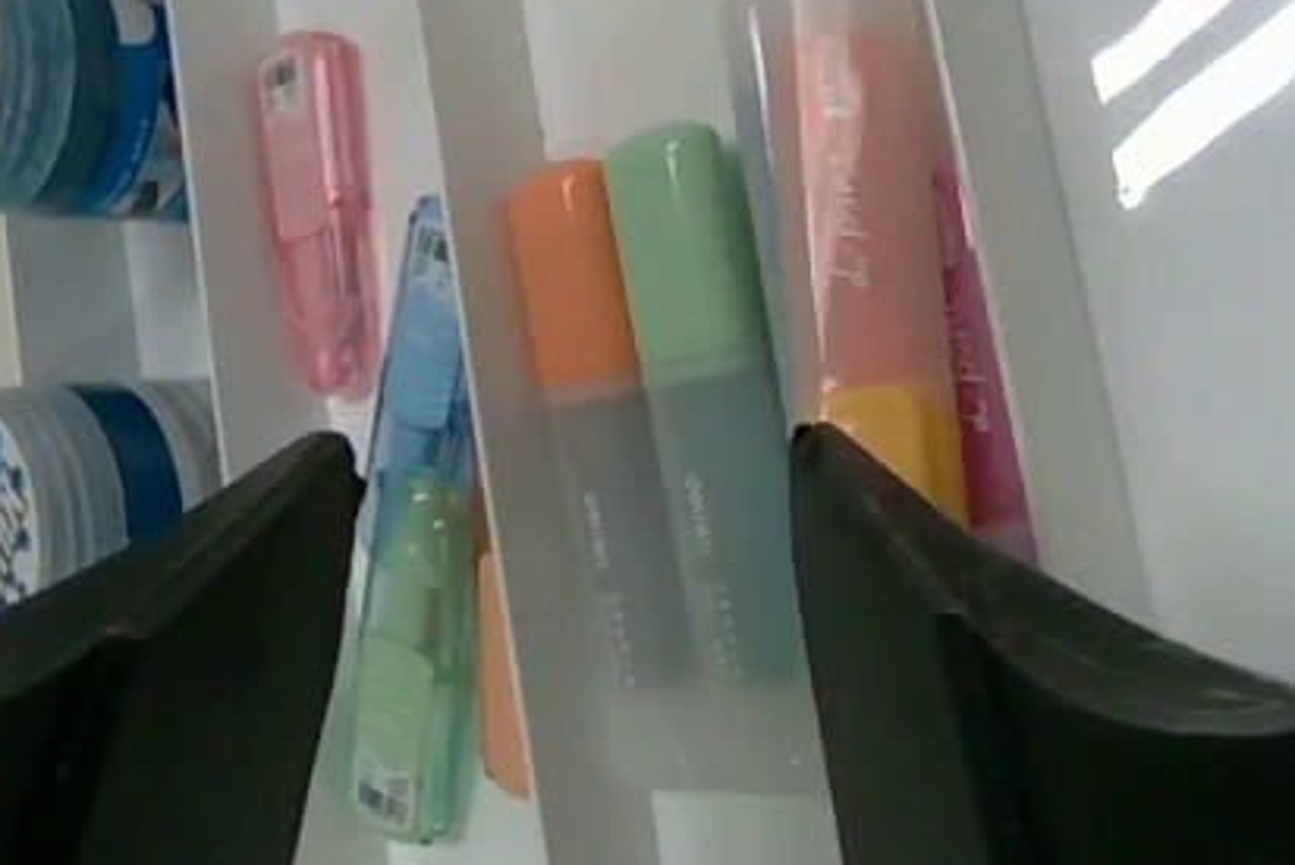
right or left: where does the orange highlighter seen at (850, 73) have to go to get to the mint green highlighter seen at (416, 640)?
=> left
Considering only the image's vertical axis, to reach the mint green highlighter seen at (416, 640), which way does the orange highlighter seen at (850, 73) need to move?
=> down
